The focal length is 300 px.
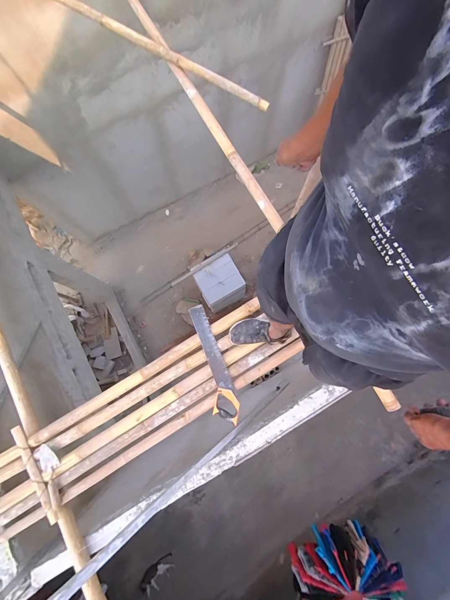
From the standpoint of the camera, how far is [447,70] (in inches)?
6.46

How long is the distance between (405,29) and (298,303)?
28.8 cm

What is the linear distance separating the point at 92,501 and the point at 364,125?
7.620 ft

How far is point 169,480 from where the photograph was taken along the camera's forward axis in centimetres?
142.1

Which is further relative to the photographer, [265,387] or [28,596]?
[265,387]

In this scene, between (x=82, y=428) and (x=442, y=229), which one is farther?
(x=82, y=428)

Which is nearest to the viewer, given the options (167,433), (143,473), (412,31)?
(412,31)

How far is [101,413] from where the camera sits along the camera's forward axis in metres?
1.358

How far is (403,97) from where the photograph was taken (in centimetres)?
18.9

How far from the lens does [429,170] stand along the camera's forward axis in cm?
18.5

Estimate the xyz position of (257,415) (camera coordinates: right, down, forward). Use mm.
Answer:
(180, 637, 1635)

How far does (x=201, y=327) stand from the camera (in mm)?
1405

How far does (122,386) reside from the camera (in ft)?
4.519

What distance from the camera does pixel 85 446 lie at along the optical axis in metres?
1.340

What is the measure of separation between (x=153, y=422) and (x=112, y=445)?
0.201m

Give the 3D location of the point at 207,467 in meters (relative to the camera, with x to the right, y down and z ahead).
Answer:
(-0.082, 0.788, 1.387)

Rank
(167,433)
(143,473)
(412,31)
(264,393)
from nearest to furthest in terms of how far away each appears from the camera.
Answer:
1. (412,31)
2. (167,433)
3. (143,473)
4. (264,393)

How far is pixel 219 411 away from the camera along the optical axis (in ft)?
4.331

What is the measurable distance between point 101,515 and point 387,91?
2.191 m

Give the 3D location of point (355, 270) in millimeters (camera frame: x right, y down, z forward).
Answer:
(135, -30, 304)

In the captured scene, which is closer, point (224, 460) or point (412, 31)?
point (412, 31)

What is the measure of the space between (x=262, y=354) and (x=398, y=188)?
1.235 metres

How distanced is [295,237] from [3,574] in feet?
6.413
